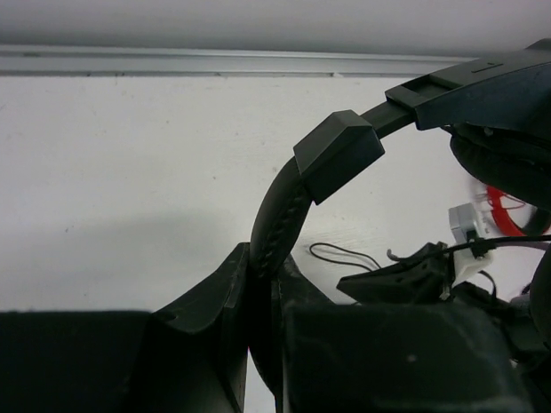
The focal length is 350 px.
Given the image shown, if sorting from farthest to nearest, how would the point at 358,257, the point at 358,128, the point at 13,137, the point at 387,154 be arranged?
the point at 387,154
the point at 358,257
the point at 13,137
the point at 358,128

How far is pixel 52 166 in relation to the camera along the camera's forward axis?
1.502 feet

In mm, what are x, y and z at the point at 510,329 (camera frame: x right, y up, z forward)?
(224, -117, 327)

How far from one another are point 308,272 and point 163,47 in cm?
43.0

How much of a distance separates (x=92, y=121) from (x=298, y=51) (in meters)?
0.373

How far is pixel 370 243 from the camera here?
1.906 ft

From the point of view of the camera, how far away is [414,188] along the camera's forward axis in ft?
2.055

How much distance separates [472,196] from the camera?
66.4 cm

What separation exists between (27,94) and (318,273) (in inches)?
19.10

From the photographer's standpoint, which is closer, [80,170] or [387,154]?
[80,170]

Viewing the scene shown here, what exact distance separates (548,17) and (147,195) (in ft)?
2.701

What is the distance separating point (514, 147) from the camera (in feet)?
0.354

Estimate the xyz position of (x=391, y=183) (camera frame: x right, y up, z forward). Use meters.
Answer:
(0.204, 0.042, 0.614)

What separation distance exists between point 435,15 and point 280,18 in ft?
0.933

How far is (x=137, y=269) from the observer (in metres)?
0.467

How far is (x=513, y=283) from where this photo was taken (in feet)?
2.145

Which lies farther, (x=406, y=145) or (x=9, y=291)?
(x=406, y=145)

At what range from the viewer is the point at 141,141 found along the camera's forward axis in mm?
499

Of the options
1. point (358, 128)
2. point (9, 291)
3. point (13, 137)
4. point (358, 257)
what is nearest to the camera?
point (358, 128)

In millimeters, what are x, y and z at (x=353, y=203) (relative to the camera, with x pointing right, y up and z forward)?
(129, 5, 585)

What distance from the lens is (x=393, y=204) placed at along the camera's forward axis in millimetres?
607

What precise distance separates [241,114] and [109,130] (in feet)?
0.642

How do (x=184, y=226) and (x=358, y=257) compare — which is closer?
(x=184, y=226)
